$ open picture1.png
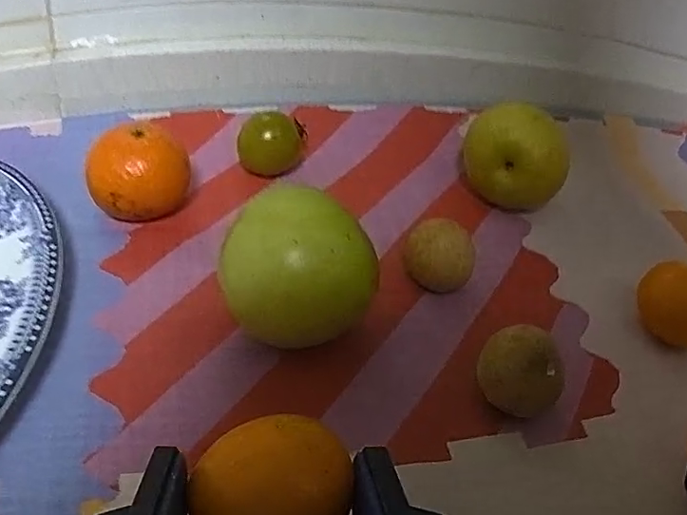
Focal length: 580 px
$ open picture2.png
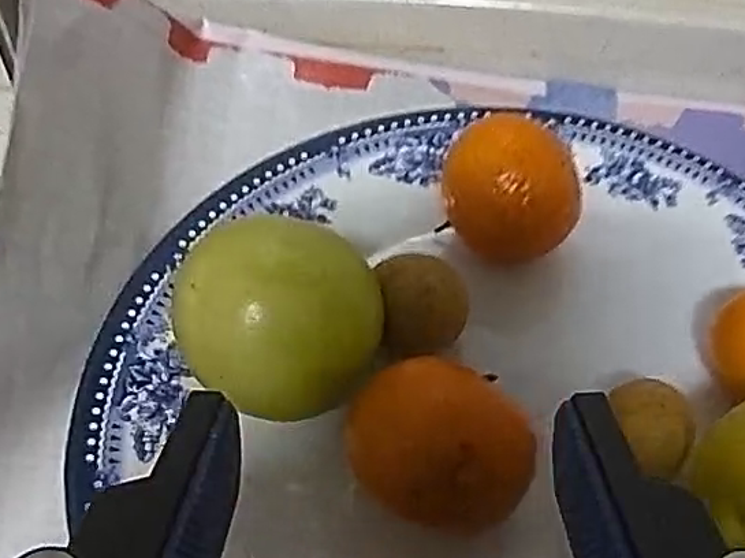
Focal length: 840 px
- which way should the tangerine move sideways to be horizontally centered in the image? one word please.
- Left.
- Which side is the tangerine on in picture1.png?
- Left.
